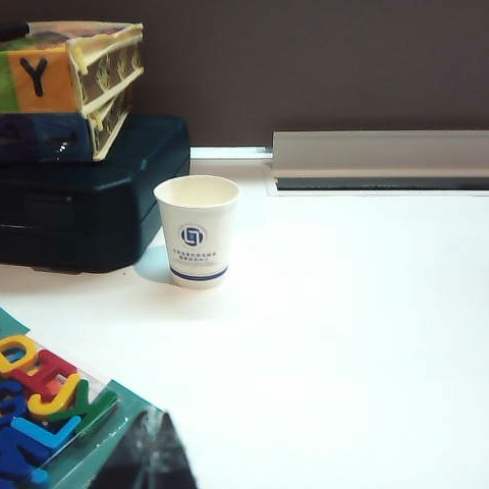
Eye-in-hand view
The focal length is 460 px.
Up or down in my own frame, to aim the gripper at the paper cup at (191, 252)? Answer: down
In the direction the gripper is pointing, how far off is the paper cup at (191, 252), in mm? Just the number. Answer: 276
